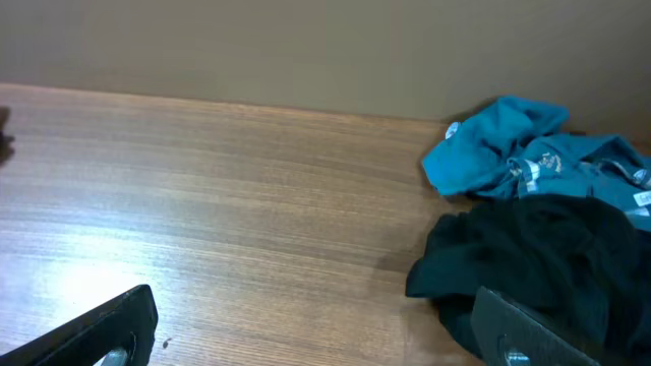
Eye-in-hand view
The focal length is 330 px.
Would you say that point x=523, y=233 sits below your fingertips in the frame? No.
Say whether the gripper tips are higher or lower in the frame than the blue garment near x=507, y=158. The gripper tips are lower in the frame.
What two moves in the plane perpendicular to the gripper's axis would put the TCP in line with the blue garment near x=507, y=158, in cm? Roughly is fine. The in-plane displacement from the gripper axis to the blue garment near x=507, y=158 amounts to 24 cm to the right and 8 cm down.
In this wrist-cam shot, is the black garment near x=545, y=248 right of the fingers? yes
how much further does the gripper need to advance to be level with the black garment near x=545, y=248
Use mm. Looks like 182 mm.
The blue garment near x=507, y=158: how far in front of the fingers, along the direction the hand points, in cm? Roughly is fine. The blue garment near x=507, y=158 is 34 cm ahead.
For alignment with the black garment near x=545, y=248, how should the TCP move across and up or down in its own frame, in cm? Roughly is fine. Move 21 cm to the right and 11 cm down.
